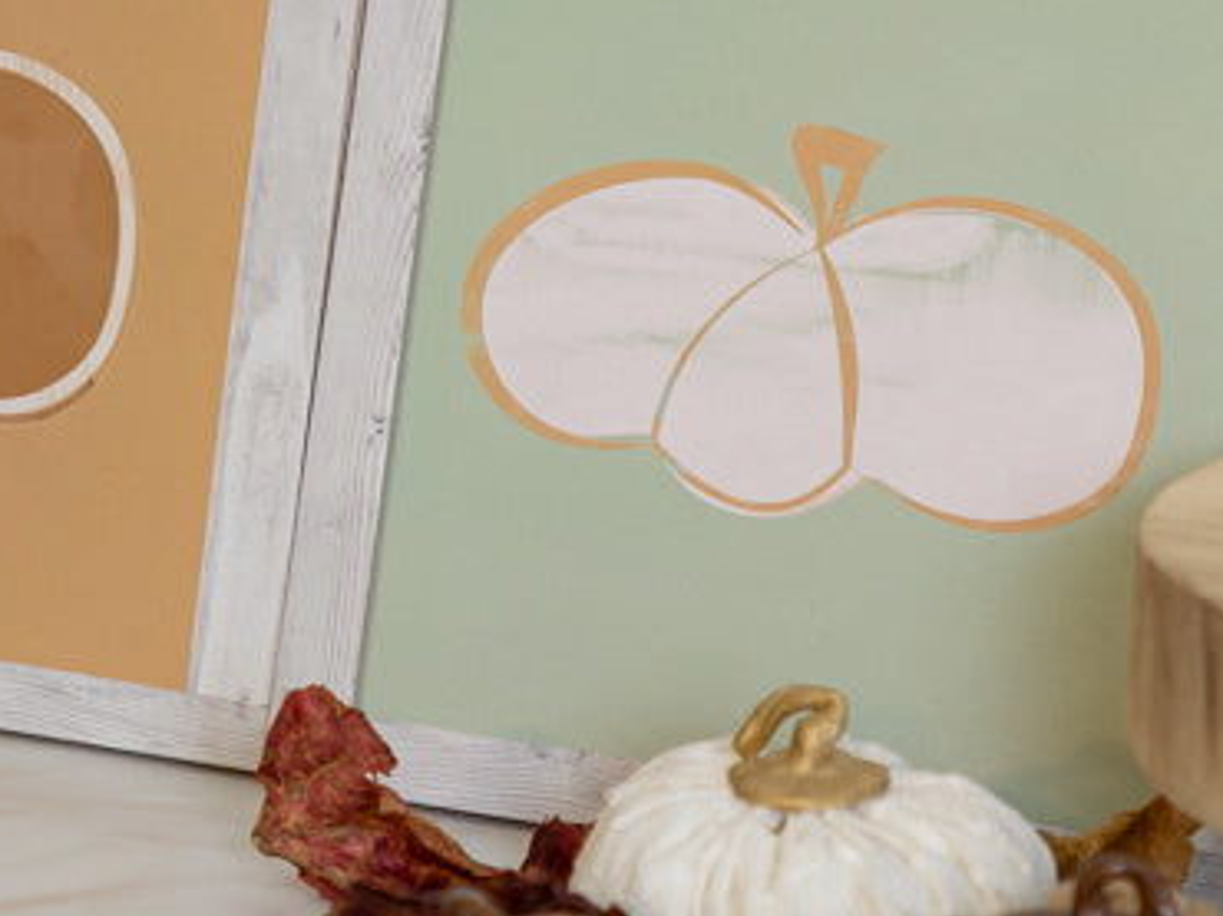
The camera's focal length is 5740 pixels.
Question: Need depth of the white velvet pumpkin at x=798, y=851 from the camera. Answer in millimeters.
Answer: That's 1313mm.

